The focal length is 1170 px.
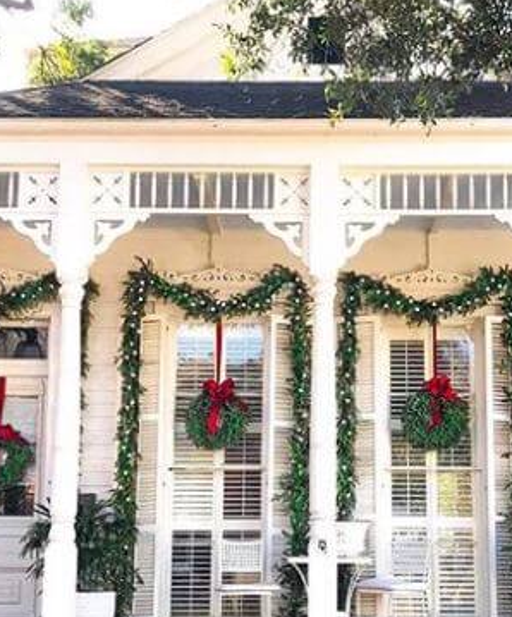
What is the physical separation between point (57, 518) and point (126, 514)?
2.07 meters

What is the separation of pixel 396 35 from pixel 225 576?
4917 mm

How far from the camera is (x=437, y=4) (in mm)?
8779

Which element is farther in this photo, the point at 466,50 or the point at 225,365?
the point at 225,365

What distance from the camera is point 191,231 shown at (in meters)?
10.8

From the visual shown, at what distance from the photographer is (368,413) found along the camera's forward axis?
10630 millimetres

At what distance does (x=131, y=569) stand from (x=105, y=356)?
6.32 feet

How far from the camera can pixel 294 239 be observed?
8.62 metres

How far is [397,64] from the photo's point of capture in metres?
8.80

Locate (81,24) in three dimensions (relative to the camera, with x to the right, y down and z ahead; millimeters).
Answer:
(-2435, -3971, 16527)

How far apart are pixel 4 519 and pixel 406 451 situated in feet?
12.2

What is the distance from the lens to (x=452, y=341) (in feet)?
35.3

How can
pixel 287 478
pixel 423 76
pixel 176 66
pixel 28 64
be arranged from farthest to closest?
pixel 28 64
pixel 176 66
pixel 287 478
pixel 423 76

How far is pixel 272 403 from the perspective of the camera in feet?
34.9

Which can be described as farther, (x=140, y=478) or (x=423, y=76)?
(x=140, y=478)

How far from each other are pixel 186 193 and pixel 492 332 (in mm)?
3343

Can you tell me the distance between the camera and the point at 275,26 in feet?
33.7

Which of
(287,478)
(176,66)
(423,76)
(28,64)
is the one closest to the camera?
(423,76)

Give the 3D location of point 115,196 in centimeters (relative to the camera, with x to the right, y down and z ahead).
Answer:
(-104, -83, 875)

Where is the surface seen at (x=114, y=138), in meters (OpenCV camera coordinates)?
(-1.04, -1.25, 8.68)

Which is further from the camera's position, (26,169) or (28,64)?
(28,64)

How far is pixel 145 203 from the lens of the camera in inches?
352

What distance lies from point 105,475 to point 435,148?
4281mm
